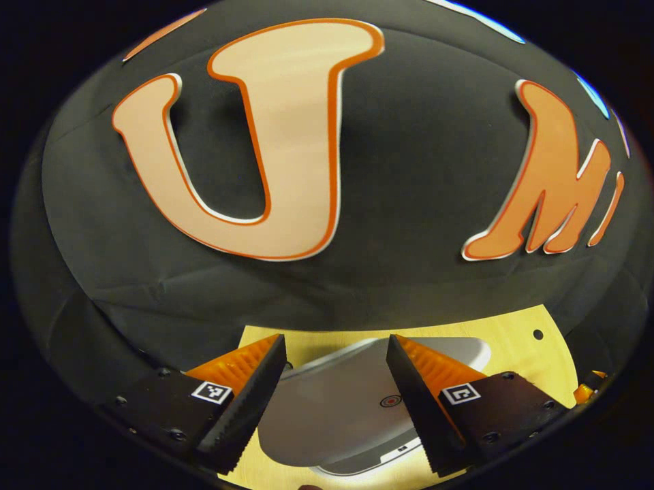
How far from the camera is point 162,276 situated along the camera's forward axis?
33.4 centimetres

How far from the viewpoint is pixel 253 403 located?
0.239 ft

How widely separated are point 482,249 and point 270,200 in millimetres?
310

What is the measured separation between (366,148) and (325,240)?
5.09 inches

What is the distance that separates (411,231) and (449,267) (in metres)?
0.124

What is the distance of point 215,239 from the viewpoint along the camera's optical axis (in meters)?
0.286

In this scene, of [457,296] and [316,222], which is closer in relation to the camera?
[316,222]

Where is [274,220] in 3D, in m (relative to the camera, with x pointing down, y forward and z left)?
(-0.032, 0.247, 0.061)

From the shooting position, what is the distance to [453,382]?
0.237 feet

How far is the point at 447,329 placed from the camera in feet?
1.858

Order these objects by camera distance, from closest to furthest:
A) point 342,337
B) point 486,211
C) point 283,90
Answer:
1. point 283,90
2. point 486,211
3. point 342,337

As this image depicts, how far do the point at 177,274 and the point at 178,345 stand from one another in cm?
37.8

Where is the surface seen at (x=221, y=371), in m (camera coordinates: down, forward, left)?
(0.075, 0.087, 0.057)

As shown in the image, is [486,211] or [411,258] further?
[411,258]

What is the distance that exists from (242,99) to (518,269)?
21.59 inches

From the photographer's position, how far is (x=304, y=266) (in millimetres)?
318

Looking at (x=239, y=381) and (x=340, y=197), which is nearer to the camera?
(x=239, y=381)

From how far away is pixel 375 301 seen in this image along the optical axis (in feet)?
1.282

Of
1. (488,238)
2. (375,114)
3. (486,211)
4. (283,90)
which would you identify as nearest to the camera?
(283,90)

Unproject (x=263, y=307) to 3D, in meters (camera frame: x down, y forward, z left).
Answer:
(0.151, 0.439, 0.138)

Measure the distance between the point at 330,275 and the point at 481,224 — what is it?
0.240 metres

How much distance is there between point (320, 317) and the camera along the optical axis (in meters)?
0.462

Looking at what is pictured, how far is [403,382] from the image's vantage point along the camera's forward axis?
0.097m
